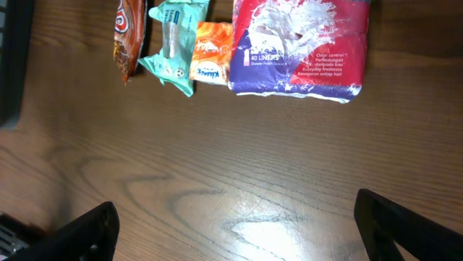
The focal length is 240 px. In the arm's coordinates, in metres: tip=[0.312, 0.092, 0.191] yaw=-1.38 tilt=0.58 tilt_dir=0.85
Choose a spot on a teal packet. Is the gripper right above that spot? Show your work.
Teal packet: at (181, 14)
Spot straight below the gripper: (292, 162)
Gap right in the image ≈ -0.130 m
Gap up in the image ≈ 0.181 m
Image right, in the arm's axes = (cos(yaw), sin(yaw)) = (cos(-1.38), sin(-1.38)) = (0.190, -0.982)
Image up, in the arm's axes = (-sin(yaw), cos(yaw)) = (0.982, 0.190)
Move = gap right × image right + gap up × image up = -0.130 × (0.190, -0.982) + 0.181 × (0.982, 0.190) = (0.153, 0.162) m
Goal = tip + move = (0.312, 0.092) + (0.153, 0.162) = (0.465, 0.254) m
Length of the move = √(0.153² + 0.162²) = 0.223 m
Lined up (within 0.02 m)? 0.223 ≥ 0.02, so no
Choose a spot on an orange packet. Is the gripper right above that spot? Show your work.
Orange packet: at (210, 69)
Spot straight below the gripper: (292, 162)
Gap right in the image ≈ -0.091 m
Gap up in the image ≈ 0.109 m
Image right, in the arm's axes = (cos(yaw), sin(yaw)) = (cos(-1.38), sin(-1.38)) = (0.190, -0.982)
Image up, in the arm's axes = (-sin(yaw), cos(yaw)) = (0.982, 0.190)
Move = gap right × image right + gap up × image up = -0.091 × (0.190, -0.982) + 0.109 × (0.982, 0.190) = (0.090, 0.110) m
Goal = tip + move = (0.312, 0.092) + (0.090, 0.110) = (0.402, 0.202) m
Length of the move = √(0.090² + 0.110²) = 0.142 m
Lined up (within 0.02 m)? 0.142 ≥ 0.02, so no
